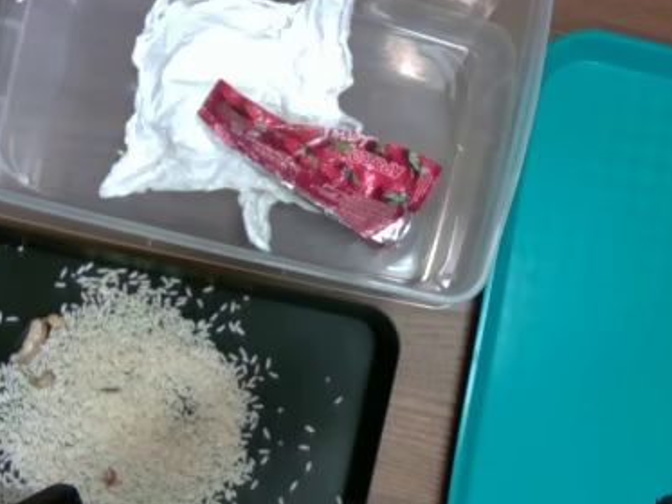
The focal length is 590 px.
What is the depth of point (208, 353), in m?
0.37
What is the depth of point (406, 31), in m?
0.38
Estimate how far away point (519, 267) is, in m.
0.39
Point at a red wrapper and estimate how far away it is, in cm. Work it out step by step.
Pixel: (370, 180)
Edge pixels: (205, 102), (418, 209)
Span in pixels = sqrt((418 - 205)^2 + (209 - 102)^2) = 238 px
True span: about 13.2 cm
Depth = focal length * true span / span in pixels = 590 * 13.2 / 238 = 32.7 cm
